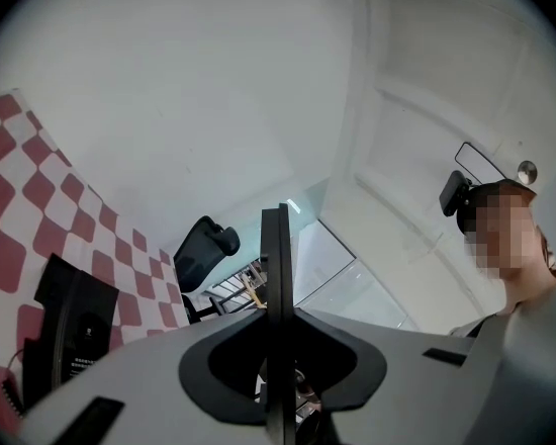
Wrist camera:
the spot at pixel 327,274/the black office chair closer to camera	the black office chair
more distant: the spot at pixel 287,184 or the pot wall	pot wall not found
the spot at pixel 302,93 range from camera	95 centimetres
the spot at pixel 335,112 distance from viewpoint	121 centimetres
